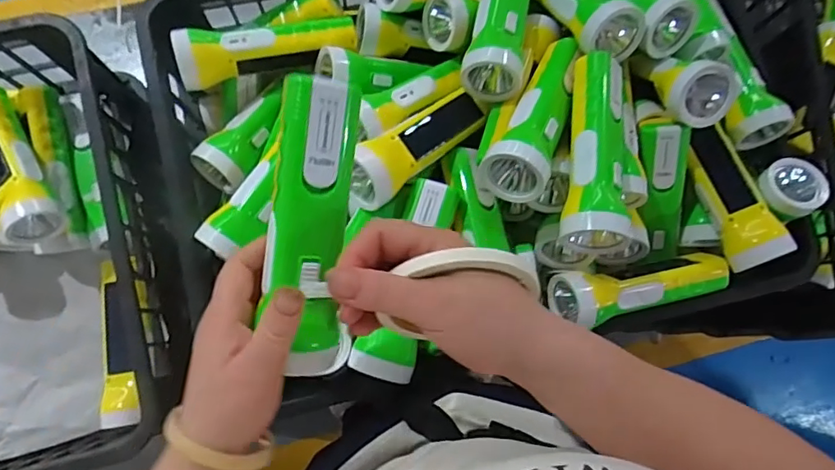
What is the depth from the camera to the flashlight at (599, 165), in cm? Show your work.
Edge pixels: (608, 53), (590, 256)
Actual span across the view ≈ 17.0 cm
Apparent span = √((608 - 590)² + (256 - 53)²) = 204 px
Focal length ≈ 550 px
Depth = focal length · actual span / apparent span = 550 · 17.0 / 204 = 45.8 cm
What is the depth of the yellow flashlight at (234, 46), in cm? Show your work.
Edge pixels: (175, 60), (356, 46)
Actual span across the view ≈ 17.2 cm
Apparent span = √((356 - 175)² + (60 - 46)²) = 182 px
Depth = focal length · actual span / apparent span = 550 · 17.2 / 182 = 52.0 cm
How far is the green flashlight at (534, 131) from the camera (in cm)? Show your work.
Edge pixels: (577, 45), (490, 192)
Actual span across the view ≈ 14.8 cm
Apparent span = √((577 - 490)² + (192 - 45)²) = 171 px
Depth = focal length · actual span / apparent span = 550 · 14.8 / 171 = 47.6 cm
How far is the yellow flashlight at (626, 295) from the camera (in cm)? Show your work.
Edge pixels: (547, 303), (729, 278)
Actual span across the view ≈ 16.8 cm
Apparent span = √((729 - 547)² + (303 - 278)²) = 184 px
Depth = focal length · actual span / apparent span = 550 · 16.8 / 184 = 50.2 cm
